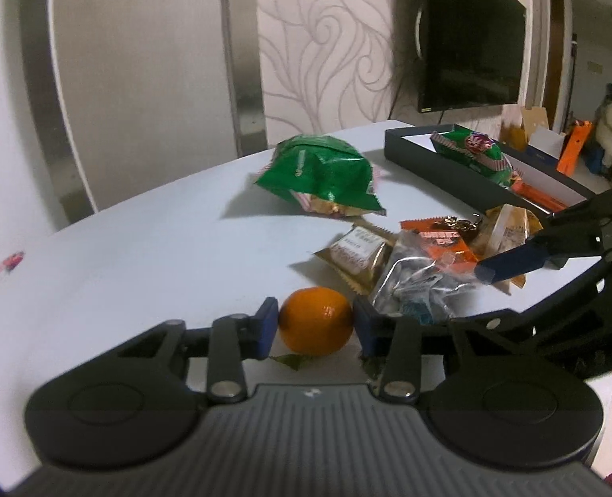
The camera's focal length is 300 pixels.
Q1. what is the distance from camera to point (139, 64) minus the distance to point (337, 477)
A1. 28.6 cm

Q2. what is the distance from camera to point (368, 266) minus the distance to point (158, 342)
A2. 12.2 cm

Q3. what is the distance from camera to point (378, 10) minus the distance to point (503, 191)
A3. 28.3 cm

Q4. From where this photo was taken, how far away is point (327, 34)?
A4. 51.4 cm

Q5. How far apart, point to point, are point (503, 191) and point (337, 477)?
A5. 30.8 cm

Q6. distance from point (139, 64) to point (158, 342)?
A6. 43.5 cm

